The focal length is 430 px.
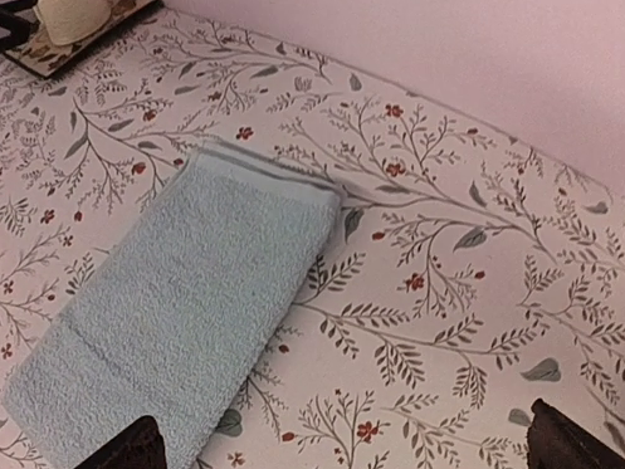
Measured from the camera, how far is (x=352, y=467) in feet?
0.803

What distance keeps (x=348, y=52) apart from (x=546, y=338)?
341 mm

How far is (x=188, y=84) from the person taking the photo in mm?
447

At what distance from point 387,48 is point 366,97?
0.180 ft

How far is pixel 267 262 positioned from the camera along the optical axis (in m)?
0.321

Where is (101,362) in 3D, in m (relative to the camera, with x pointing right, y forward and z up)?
(-0.152, 0.273, -0.092)

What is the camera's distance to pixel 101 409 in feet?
0.849

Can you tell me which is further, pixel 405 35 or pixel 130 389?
pixel 405 35

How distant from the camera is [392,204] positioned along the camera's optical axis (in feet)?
1.131

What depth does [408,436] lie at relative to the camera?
0.252 metres

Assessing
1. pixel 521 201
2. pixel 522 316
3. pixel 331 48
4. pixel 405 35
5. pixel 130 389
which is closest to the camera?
pixel 130 389

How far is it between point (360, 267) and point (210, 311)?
0.116 meters

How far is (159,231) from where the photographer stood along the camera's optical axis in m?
0.341

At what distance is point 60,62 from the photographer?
48.9 cm

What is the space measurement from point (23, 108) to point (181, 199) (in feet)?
1.072

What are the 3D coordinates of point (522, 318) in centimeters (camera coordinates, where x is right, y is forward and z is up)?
(15.3, 28.5, -6.3)

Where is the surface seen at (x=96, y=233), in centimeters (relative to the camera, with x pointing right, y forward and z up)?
(-19.4, 35.2, 0.0)

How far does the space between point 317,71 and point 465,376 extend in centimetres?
33.9

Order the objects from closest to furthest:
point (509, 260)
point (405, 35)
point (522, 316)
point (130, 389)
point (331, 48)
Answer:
point (130, 389)
point (522, 316)
point (509, 260)
point (405, 35)
point (331, 48)

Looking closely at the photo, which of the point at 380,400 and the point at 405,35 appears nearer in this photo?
the point at 380,400

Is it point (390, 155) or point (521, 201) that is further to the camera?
point (390, 155)

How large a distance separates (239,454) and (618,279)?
12.62 inches

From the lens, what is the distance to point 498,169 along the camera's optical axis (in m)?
0.357
